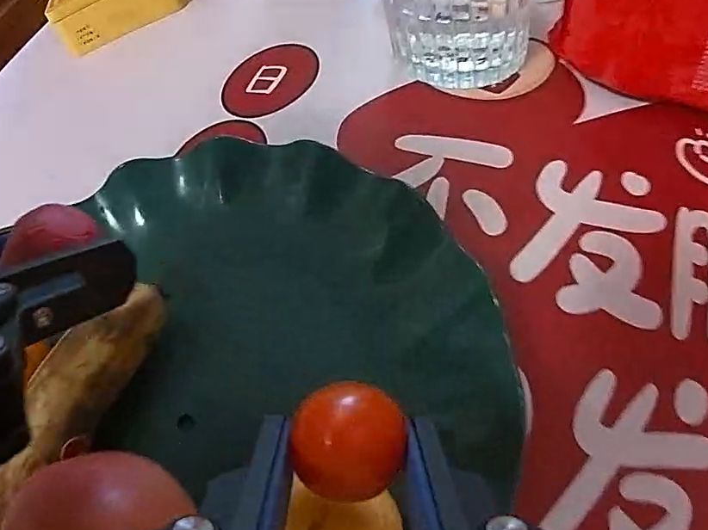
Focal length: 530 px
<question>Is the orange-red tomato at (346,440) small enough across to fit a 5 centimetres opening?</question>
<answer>Yes.</answer>
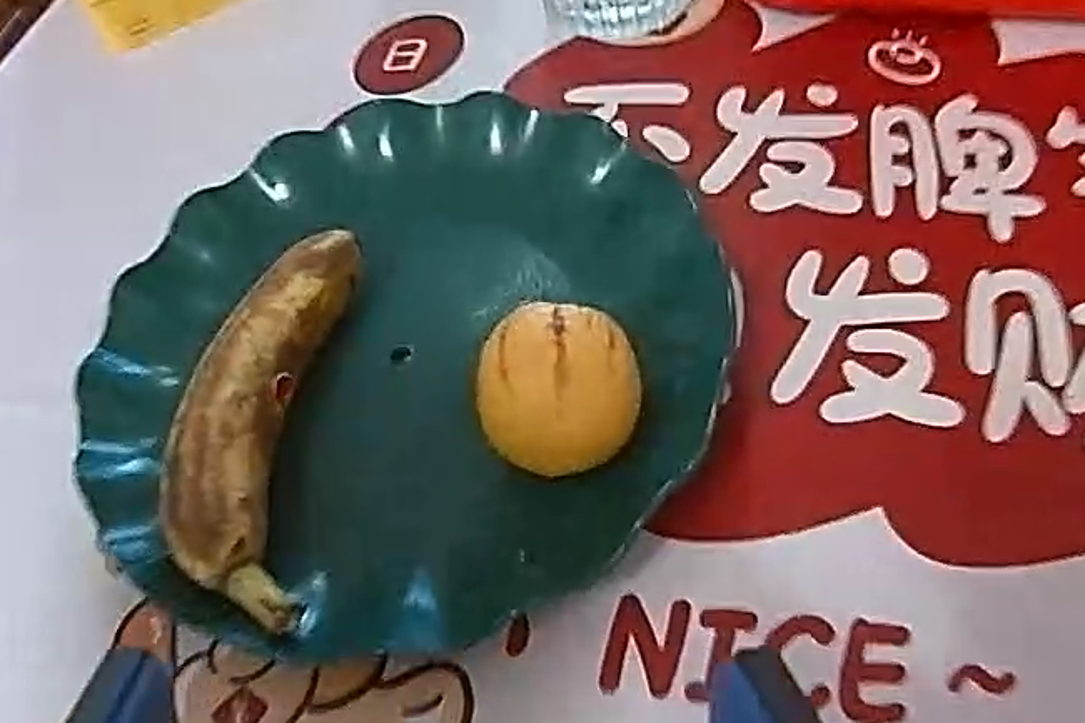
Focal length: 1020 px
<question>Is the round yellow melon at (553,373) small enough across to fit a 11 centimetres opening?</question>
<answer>Yes.</answer>
